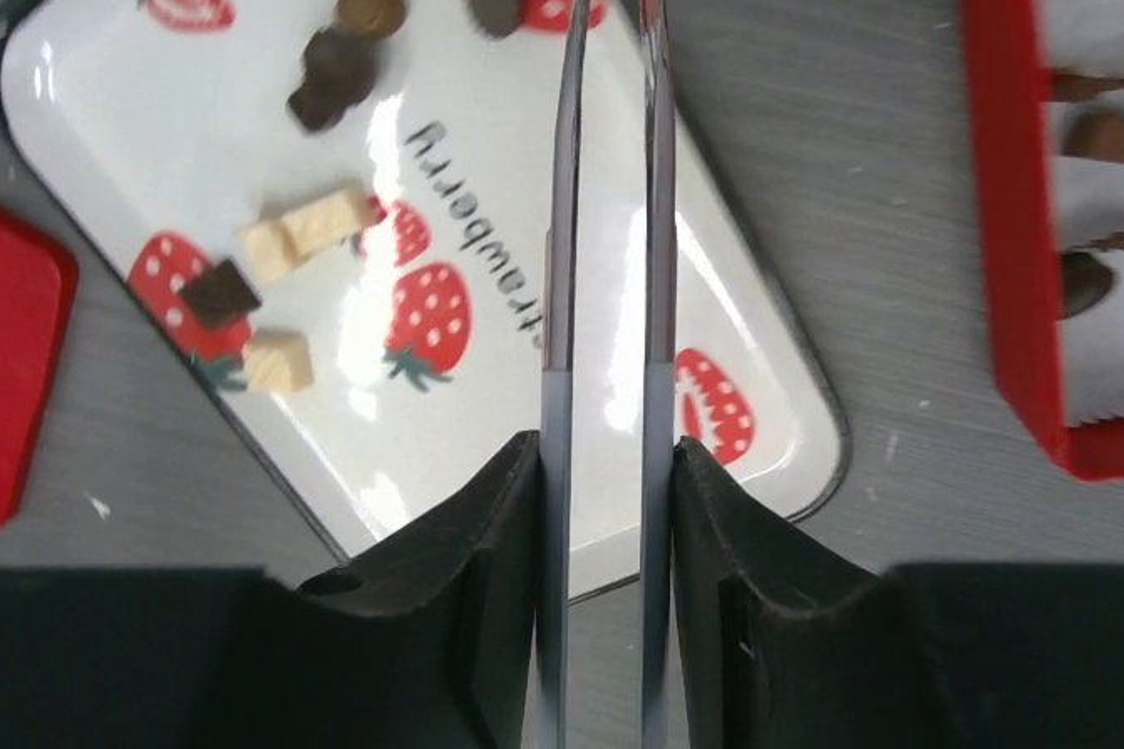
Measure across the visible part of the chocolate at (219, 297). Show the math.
True span ≈ 2.6 cm
Endpoints: (203, 271), (234, 321)
Span in the image = √((234 − 203)² + (321 − 271)²) = 59 px
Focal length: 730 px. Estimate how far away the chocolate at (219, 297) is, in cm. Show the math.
Distance = focal length × true span / span in the image = 730 × 2.6 / 59 = 32.2 cm
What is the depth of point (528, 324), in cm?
32.7
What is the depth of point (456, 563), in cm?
8.0
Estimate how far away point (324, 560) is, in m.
0.405
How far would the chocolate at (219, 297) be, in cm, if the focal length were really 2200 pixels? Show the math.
Distance = focal length × true span / span in the image = 2200 × 2.6 / 59 = 96.9 cm
